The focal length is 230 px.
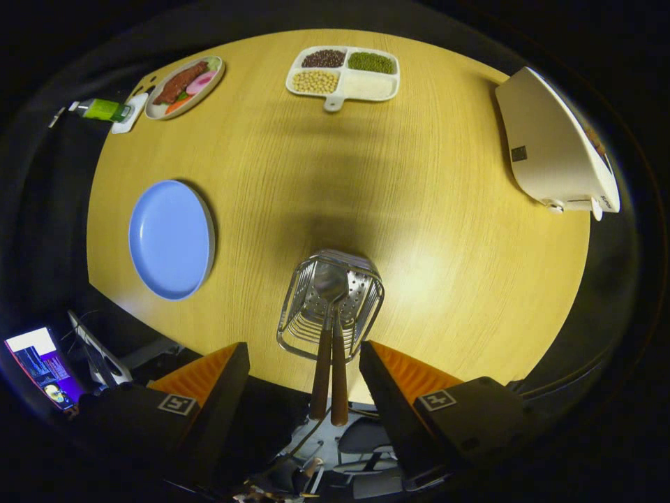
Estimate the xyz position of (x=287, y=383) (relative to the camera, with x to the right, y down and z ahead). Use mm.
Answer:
(-67, 236, 295)

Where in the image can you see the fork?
(322, 371)

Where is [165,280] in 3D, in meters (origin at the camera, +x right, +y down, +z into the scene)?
(-0.288, 0.055, 0.309)

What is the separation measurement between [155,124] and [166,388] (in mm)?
537

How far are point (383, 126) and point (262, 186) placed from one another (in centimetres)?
18.0

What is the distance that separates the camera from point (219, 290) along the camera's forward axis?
0.983ft

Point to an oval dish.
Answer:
[185,86]

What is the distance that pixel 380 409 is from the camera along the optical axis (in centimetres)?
9.1

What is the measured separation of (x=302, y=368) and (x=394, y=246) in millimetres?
231

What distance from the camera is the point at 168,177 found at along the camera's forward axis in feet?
0.98

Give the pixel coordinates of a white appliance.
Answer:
(550, 151)

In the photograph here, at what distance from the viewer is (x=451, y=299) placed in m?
0.25

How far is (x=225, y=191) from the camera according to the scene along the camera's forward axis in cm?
28.4

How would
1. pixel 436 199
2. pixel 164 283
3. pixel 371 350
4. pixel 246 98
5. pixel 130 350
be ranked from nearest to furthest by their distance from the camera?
1. pixel 371 350
2. pixel 436 199
3. pixel 246 98
4. pixel 164 283
5. pixel 130 350

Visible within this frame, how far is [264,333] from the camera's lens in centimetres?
29.2

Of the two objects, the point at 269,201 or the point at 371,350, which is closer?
the point at 371,350

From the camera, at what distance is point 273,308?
0.29 m

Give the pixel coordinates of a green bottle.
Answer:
(98, 109)

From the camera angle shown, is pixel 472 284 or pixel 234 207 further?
pixel 234 207

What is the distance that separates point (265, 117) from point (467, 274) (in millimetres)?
358

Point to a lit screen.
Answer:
(42,365)

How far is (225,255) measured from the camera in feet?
0.96

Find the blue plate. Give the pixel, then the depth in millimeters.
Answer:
(171,239), 300 millimeters
